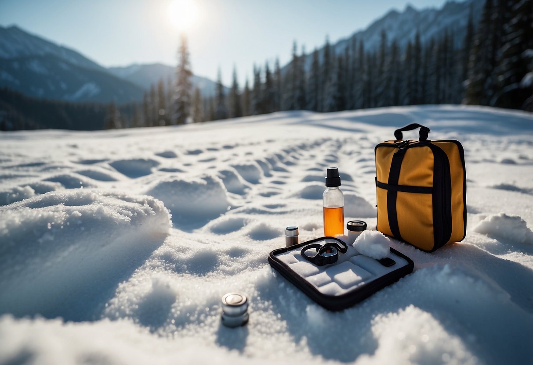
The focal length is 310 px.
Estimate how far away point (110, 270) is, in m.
0.505
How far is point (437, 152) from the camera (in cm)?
52.0
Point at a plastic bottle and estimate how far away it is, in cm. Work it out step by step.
Pixel: (333, 204)
Endpoints: (332, 167), (334, 236)
Apparent size = √((334 - 332)² + (236 - 167)²) = 69 px
Physical size ≈ 14.3 cm
Depth = focal length · physical size / apparent size = 310 · 14.3 / 69 = 64.2 cm
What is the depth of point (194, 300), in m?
0.449
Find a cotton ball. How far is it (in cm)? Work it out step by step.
Pixel: (372, 244)
Endpoints: (355, 240), (388, 248)
Apparent size = √((388 - 355)² + (248 - 240)²) = 34 px
Physical size ≈ 5.7 cm
Depth = focal length · physical size / apparent size = 310 · 5.7 / 34 = 52.0 cm
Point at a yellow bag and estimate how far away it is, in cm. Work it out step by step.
Pixel: (422, 189)
Endpoints: (410, 124), (432, 250)
Apparent size = √((432 - 410)² + (250 - 124)²) = 128 px
Physical size ≈ 22.5 cm
Depth = focal length · physical size / apparent size = 310 · 22.5 / 128 = 54.5 cm
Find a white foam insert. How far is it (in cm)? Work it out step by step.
Pixel: (339, 270)
Endpoints: (275, 255), (405, 265)
Apparent size = √((405 - 275)² + (265 - 255)²) = 130 px
Physical size ≈ 20.2 cm
Depth = focal length · physical size / apparent size = 310 · 20.2 / 130 = 48.2 cm
